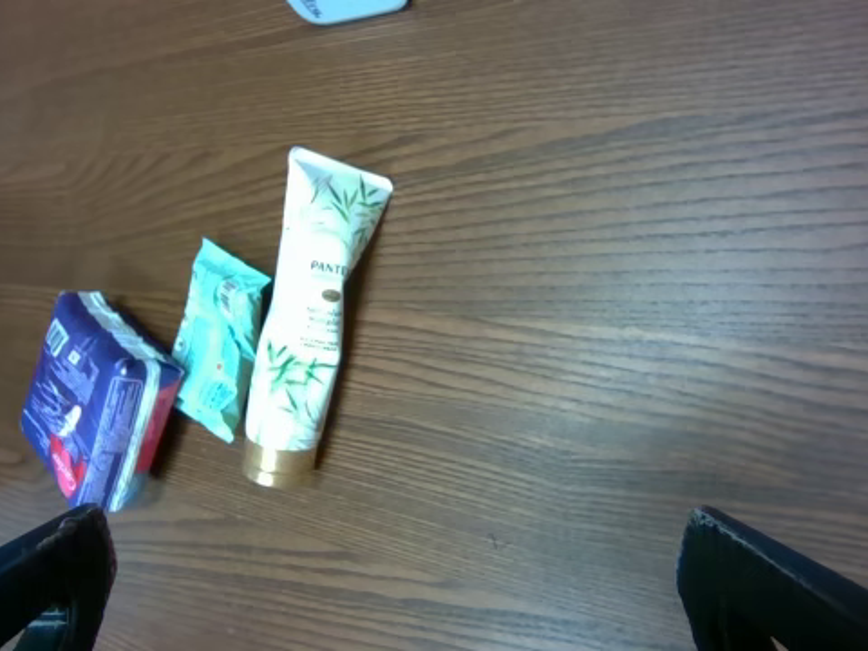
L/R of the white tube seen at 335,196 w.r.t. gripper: Left.
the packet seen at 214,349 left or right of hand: Left.
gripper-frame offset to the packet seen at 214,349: Left by 13 centimeters, down by 12 centimeters, forward by 31 centimeters.
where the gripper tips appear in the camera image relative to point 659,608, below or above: Above.
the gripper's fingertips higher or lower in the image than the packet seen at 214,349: Lower.
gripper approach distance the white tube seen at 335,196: 29 centimeters.
